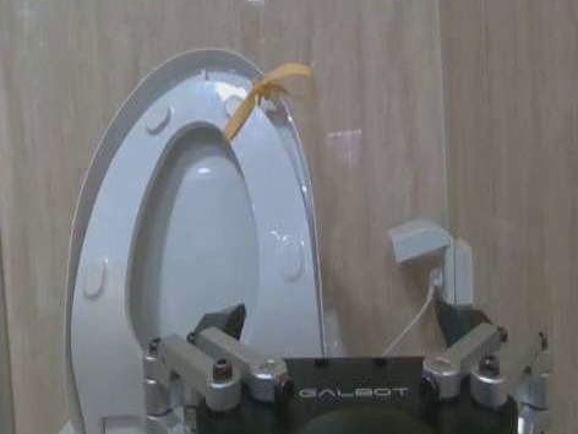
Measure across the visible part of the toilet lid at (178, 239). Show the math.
Real size ≈ 37.9 cm
Edges: (70, 247), (314, 229)
Size in pixels = sqrt((314 - 70)^2 + (247 - 229)^2) = 245 px
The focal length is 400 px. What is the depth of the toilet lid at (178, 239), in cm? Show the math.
Distance = focal length * real size / size in pixels = 400 * 37.9 / 245 = 61.9 cm
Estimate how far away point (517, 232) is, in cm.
62.1
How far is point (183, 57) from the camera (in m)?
0.70
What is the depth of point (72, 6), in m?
0.94
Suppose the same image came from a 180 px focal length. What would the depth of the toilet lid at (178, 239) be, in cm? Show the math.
Distance = focal length * real size / size in pixels = 180 * 37.9 / 245 = 27.8 cm
